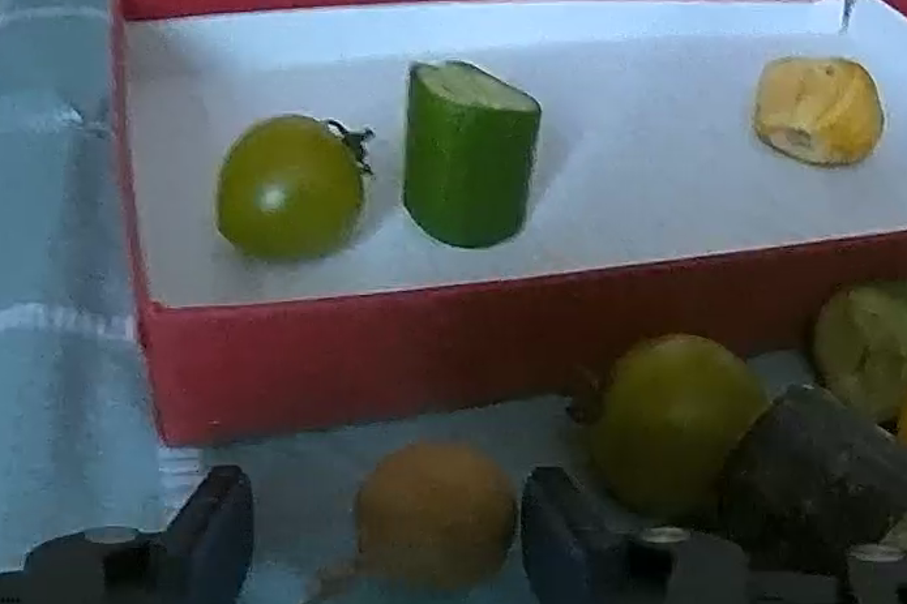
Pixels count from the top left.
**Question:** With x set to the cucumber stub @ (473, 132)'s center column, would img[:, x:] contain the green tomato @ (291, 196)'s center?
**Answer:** no

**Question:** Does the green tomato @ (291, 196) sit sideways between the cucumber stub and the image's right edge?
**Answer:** no

